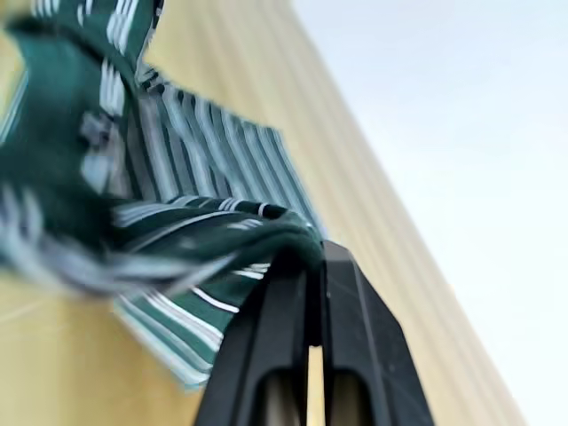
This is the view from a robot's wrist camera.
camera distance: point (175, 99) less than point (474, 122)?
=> Yep
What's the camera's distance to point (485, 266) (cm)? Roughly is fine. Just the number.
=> 58
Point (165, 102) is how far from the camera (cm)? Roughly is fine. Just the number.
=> 31
